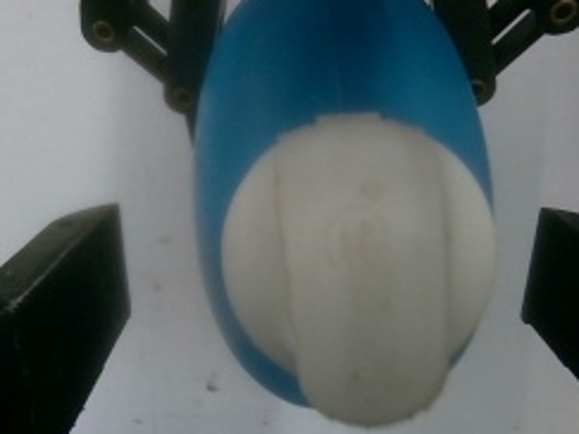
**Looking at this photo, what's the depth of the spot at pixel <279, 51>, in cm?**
The spot at pixel <279, 51> sits about 8.7 cm away.

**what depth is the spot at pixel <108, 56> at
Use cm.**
Maybe 34.3 cm.

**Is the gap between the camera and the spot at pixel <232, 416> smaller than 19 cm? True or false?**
false

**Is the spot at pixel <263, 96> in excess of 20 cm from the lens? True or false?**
false

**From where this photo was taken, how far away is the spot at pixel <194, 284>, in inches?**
Approximately 13.5 in.

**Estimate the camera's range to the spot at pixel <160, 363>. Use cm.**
Maybe 34.6 cm.

